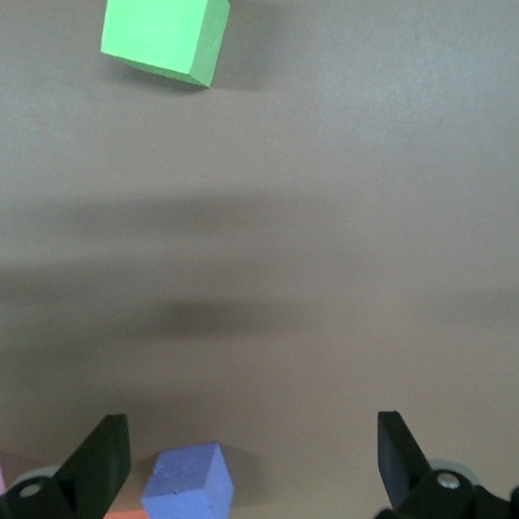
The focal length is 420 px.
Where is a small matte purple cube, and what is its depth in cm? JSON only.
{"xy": [188, 491], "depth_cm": 35.5}
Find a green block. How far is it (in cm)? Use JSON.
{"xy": [162, 37], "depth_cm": 25.0}
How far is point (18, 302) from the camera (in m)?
0.381
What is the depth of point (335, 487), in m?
0.418
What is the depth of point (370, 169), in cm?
33.2
